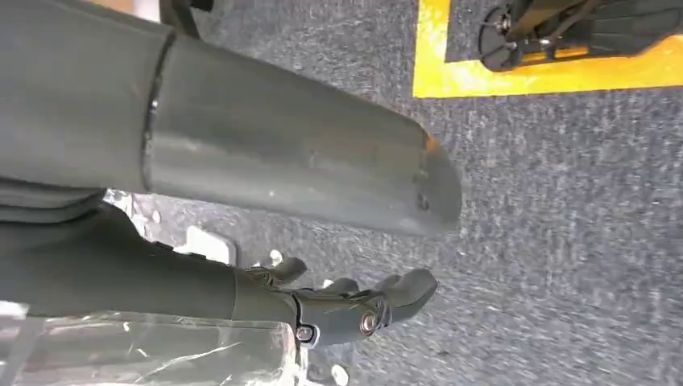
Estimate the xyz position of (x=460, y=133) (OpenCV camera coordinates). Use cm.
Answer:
(21.5, -11.2, 63.2)

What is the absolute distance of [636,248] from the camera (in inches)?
18.86

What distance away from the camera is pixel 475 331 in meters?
0.64

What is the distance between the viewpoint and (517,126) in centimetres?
56.8

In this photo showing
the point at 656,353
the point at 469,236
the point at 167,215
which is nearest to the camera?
the point at 656,353

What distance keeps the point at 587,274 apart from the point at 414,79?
449mm

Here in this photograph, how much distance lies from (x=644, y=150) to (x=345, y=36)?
600 mm

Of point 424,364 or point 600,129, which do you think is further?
point 424,364

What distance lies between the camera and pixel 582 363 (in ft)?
1.74

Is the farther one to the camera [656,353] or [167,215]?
[167,215]

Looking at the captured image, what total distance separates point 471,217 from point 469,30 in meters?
0.33

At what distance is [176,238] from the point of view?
140.6cm

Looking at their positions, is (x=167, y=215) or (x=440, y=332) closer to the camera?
(x=440, y=332)

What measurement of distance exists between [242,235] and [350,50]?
2.142ft

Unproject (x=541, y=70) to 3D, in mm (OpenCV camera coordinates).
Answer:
(311, -196, 539)

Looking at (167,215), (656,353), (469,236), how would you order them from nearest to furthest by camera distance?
(656,353) < (469,236) < (167,215)

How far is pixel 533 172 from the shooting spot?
1.829 ft

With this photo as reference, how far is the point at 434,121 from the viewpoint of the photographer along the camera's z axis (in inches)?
26.15

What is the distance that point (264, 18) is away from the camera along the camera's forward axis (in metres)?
0.97

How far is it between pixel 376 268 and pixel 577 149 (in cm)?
44.5

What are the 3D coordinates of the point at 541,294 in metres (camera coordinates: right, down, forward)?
(0.324, 0.161, 0.561)

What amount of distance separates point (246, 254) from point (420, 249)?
61.4 cm

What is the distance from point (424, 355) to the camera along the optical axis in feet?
2.34
